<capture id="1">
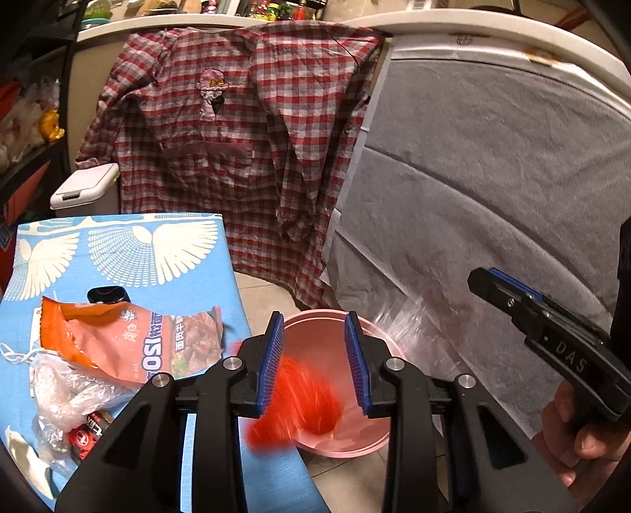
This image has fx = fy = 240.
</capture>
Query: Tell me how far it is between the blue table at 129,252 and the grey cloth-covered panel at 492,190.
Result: 55.6 cm
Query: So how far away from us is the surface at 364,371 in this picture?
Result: 7.8 cm
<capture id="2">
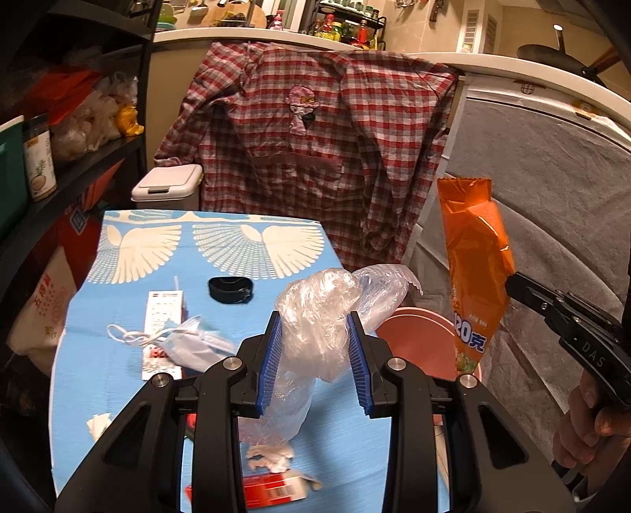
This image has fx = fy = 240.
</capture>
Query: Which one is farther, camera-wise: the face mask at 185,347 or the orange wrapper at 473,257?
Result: the face mask
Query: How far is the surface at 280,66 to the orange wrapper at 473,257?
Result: 73.4 cm
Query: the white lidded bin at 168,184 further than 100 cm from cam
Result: no
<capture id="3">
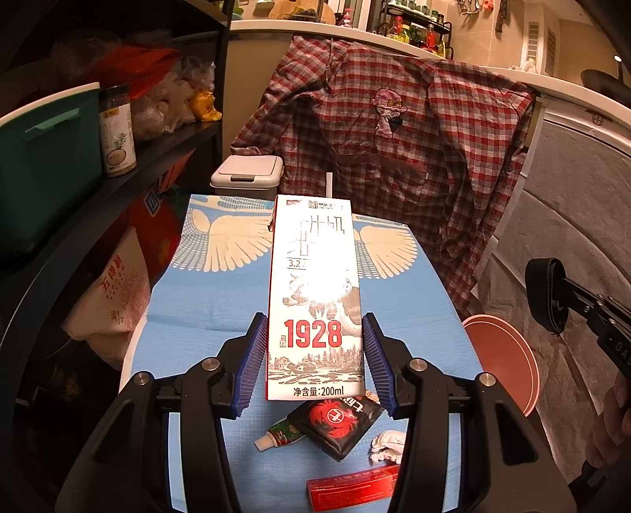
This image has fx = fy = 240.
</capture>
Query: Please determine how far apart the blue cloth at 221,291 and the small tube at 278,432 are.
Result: 20.9 cm
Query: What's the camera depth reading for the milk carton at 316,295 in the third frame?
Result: 12.4 cm
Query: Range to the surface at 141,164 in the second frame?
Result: 64.0 cm
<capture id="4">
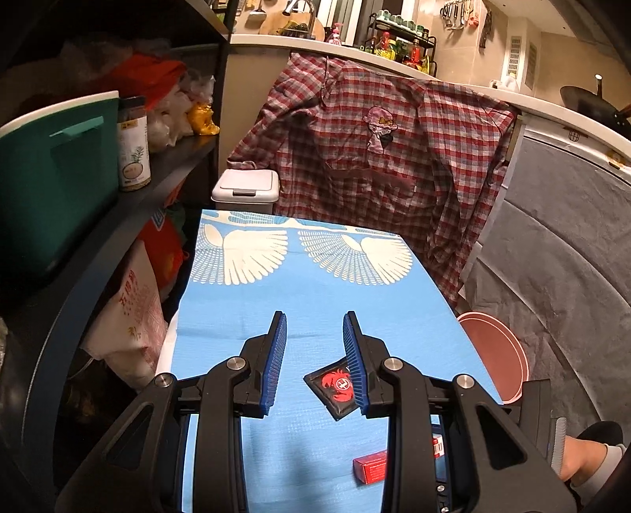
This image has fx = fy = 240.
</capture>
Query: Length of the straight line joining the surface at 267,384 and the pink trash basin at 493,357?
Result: 67.4 cm
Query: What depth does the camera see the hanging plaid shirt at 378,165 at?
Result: 73.5 cm
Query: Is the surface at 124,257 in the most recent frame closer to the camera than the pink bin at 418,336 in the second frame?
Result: yes
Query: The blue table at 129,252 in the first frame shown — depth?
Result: 33.1 cm
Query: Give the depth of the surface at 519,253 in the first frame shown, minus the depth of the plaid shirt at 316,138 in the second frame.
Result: -44.3 cm
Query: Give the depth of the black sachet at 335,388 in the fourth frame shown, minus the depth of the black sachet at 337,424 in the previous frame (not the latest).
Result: 6.8 cm
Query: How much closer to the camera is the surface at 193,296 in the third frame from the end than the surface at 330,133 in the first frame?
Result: 11.8 cm
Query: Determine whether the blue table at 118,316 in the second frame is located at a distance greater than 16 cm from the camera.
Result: yes
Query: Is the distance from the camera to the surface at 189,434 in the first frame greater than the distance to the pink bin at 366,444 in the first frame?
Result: no
